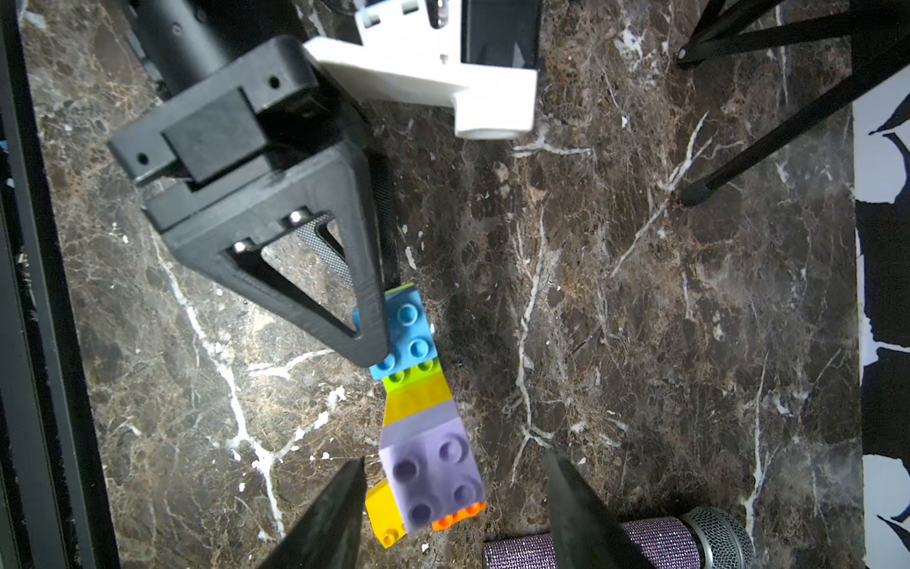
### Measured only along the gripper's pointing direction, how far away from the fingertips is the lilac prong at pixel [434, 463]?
around 18 mm

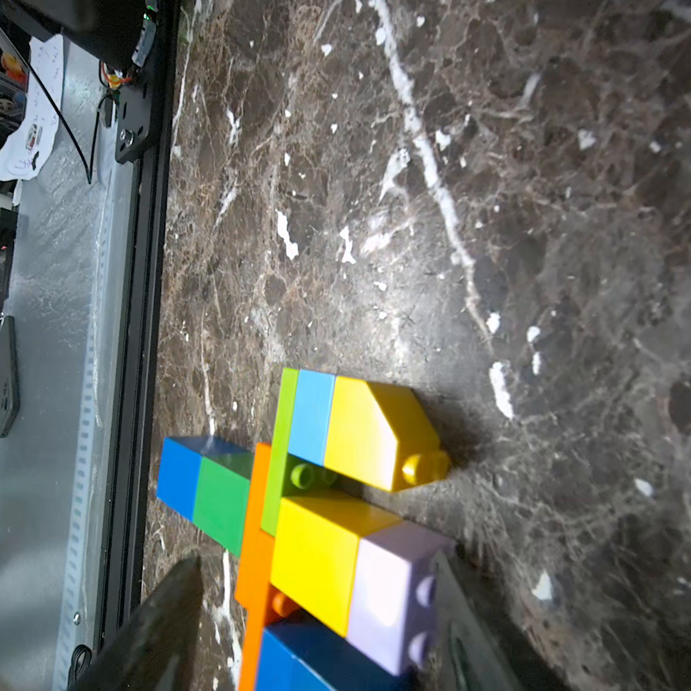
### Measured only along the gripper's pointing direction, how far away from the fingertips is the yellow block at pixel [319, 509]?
around 43 mm

